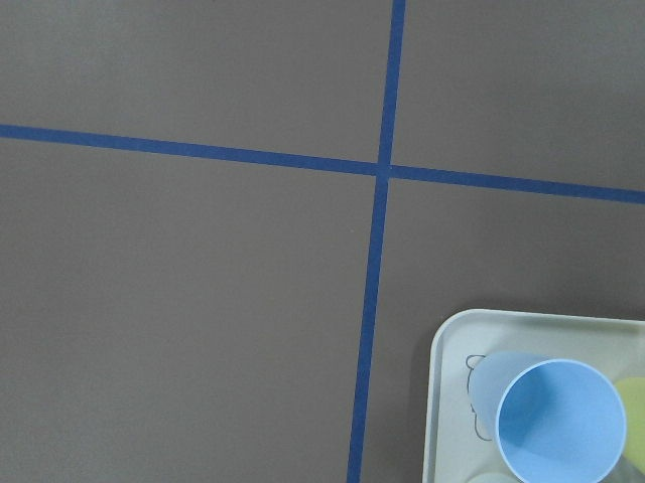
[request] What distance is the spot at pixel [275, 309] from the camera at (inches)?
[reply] 13.8 inches.
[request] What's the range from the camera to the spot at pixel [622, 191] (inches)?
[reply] 14.1 inches.
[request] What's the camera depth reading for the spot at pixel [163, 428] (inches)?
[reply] 13.6 inches.
